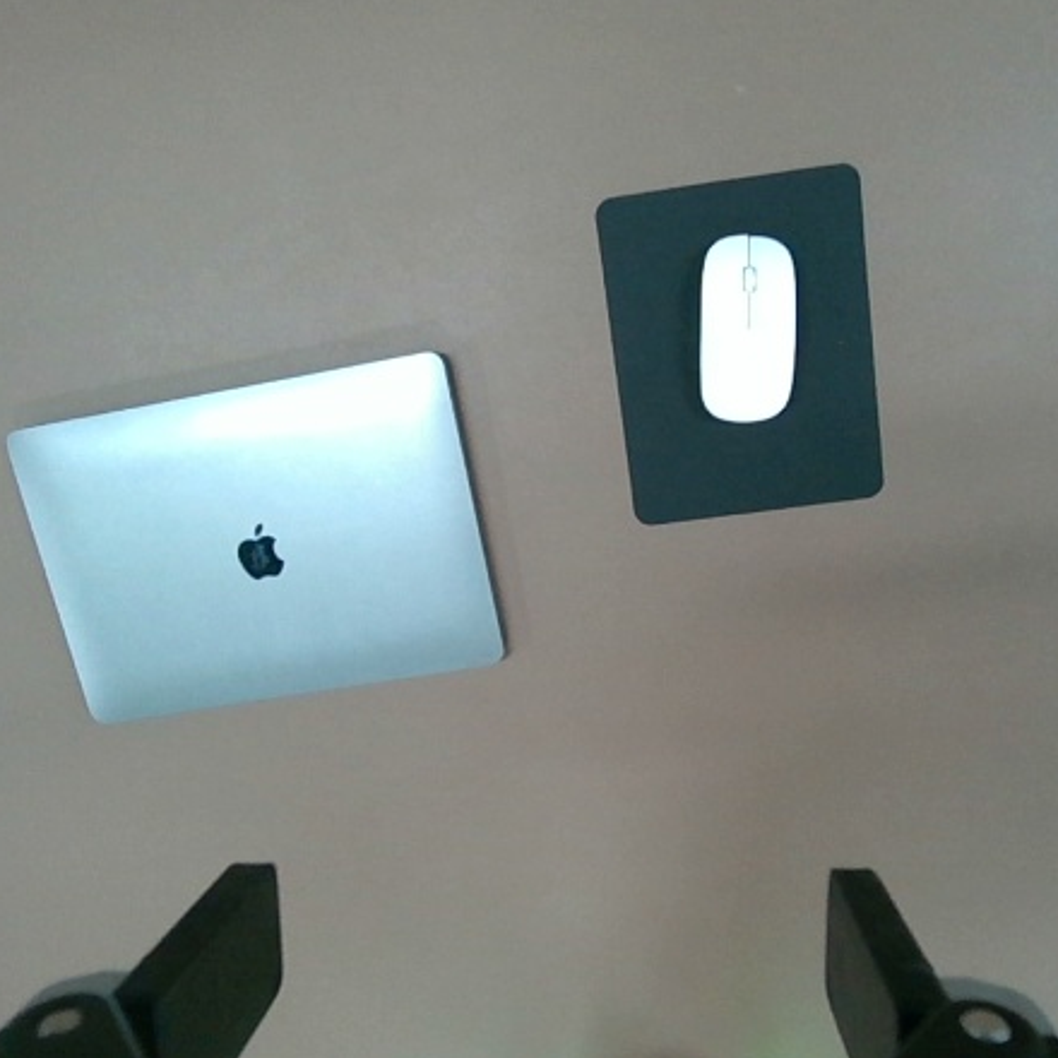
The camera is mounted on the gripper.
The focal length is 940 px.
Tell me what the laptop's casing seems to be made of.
Smooth, silvery metal
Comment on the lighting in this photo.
The lighting is uneven, with a bright glare along the laptop's top edge and a duller surface around it.
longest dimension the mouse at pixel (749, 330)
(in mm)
about 111 millimeters
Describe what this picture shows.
A closed silver laptop with an apple logo lies on a plain brownish-grey surface beside a white mouse on a dark pad, with two black gripper fingers at the bottom edge.
